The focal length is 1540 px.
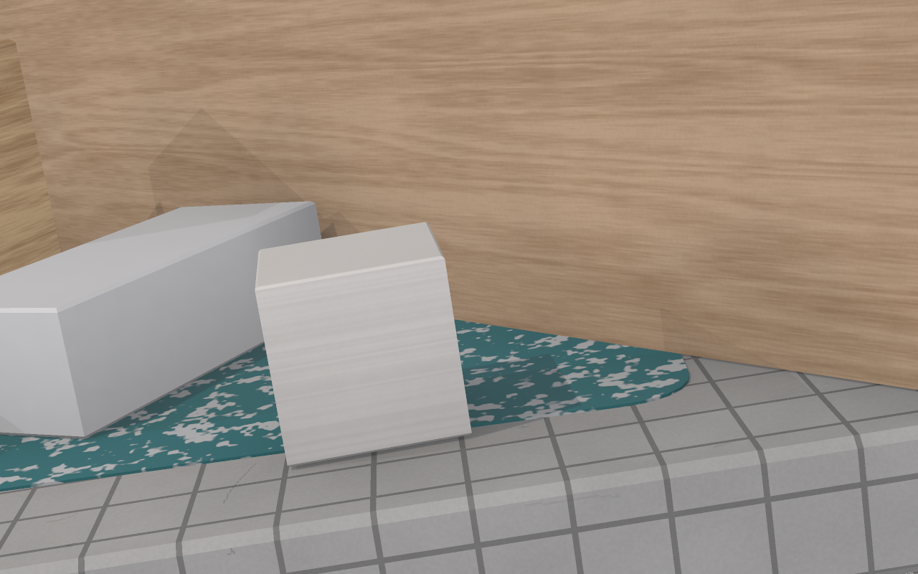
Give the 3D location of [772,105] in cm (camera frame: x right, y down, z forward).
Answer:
(6.3, -3.7, 31.2)

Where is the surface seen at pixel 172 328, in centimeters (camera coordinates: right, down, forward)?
(-7.0, 1.0, 37.9)

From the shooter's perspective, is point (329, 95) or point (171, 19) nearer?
point (329, 95)

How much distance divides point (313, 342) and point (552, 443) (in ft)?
0.170

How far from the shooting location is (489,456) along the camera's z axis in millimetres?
305

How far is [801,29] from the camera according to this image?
301 mm

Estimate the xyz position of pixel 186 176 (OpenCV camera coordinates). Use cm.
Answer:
(-8.7, -3.5, 49.1)

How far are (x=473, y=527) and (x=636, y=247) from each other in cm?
9.2

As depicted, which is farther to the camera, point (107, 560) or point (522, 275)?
point (522, 275)

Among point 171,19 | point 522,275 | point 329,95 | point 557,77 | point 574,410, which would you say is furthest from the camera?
point 171,19

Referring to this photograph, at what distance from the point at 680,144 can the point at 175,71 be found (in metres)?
0.202

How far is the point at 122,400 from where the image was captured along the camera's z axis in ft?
1.193

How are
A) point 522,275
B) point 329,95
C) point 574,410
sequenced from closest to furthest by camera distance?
point 574,410 → point 522,275 → point 329,95

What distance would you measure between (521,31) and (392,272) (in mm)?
82

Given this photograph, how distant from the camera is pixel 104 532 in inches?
11.67

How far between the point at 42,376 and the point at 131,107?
0.171 m

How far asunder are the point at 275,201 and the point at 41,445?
12.7 cm

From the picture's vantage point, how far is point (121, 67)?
502 mm

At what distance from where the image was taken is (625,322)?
360 mm

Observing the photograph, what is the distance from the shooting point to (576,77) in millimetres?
350

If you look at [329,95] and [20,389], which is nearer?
[20,389]

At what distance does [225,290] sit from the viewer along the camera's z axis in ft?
1.304

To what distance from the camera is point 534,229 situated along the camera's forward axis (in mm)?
375
